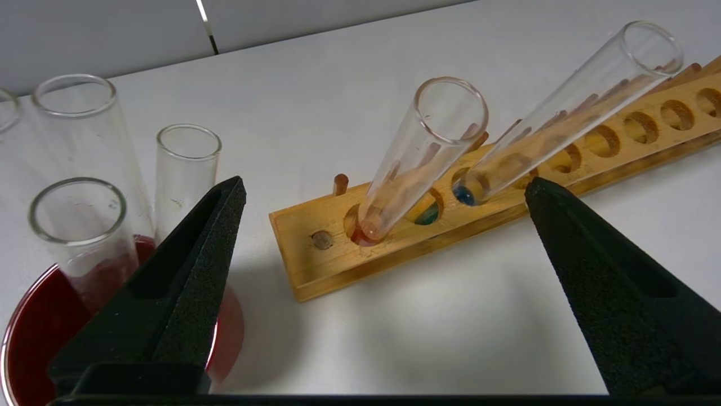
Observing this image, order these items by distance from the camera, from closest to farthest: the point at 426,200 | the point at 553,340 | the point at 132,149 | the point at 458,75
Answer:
the point at 426,200 → the point at 553,340 → the point at 132,149 → the point at 458,75

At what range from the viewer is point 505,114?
12.40 inches

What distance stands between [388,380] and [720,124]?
26.2 cm

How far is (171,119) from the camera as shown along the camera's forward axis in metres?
0.28

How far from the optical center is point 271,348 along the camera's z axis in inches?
9.11

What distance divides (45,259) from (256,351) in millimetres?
153

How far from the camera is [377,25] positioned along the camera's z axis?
0.34m

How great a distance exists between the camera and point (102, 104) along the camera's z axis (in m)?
0.28

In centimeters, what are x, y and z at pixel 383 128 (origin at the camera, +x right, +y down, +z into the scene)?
(2.2, -5.8, 29.8)

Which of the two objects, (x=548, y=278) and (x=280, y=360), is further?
(x=548, y=278)

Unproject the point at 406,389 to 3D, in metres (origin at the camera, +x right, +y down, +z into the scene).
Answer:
(0.032, 0.121, 0.230)

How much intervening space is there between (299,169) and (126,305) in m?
0.21

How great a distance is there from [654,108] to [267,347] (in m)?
0.28

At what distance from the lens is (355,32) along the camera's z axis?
1.088 ft

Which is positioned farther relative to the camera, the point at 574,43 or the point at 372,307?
the point at 574,43

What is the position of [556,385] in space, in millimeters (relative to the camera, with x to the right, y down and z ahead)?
(133, 124, 240)

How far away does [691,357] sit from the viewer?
6.3 centimetres

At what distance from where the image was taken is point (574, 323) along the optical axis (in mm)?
256

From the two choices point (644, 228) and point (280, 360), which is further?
point (644, 228)

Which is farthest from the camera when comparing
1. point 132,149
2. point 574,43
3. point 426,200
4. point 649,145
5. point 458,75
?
point 574,43

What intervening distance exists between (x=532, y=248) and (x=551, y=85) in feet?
0.53

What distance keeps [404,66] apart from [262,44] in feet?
0.41

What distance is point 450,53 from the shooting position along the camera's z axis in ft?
1.10
